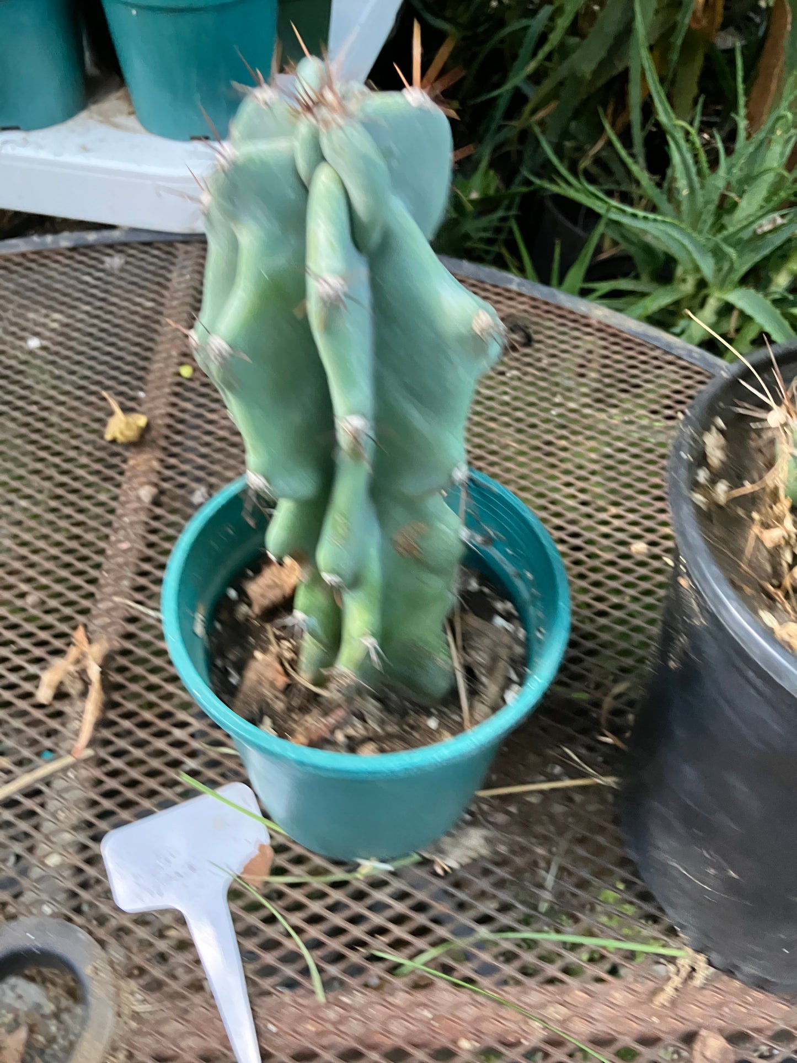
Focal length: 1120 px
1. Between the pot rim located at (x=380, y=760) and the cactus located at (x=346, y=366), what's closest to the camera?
Looks like the cactus.
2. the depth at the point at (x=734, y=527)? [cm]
Roughly 39.3 centimetres.
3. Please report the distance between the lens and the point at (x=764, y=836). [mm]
Roughly 379 millimetres from the viewpoint.
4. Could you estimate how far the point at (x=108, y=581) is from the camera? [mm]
The camera is 530 millimetres from the point at (x=108, y=581).
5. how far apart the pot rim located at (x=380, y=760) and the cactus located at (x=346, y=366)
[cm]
It comes to 13.6 centimetres.
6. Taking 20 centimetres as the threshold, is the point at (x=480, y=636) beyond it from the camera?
yes
